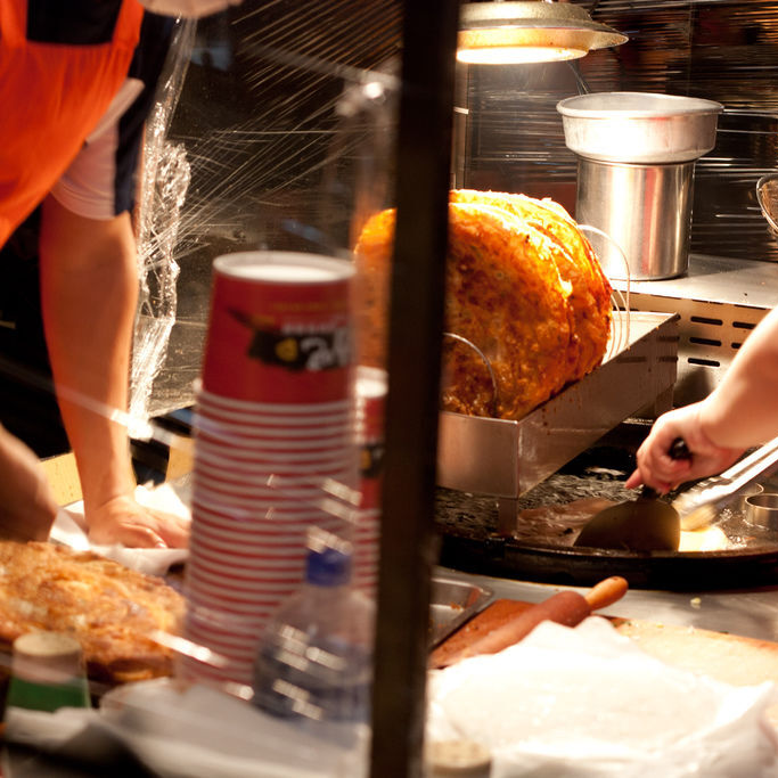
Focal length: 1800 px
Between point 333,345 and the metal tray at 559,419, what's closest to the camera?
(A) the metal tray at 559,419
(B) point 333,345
(B) point 333,345
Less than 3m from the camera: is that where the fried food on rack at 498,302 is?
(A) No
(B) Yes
(B) Yes
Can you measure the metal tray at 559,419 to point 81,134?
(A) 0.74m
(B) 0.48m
(A) 0.74m
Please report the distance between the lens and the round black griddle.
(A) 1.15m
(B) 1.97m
(B) 1.97m
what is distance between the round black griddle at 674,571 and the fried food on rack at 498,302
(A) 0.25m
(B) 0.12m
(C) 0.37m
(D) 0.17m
(C) 0.37m
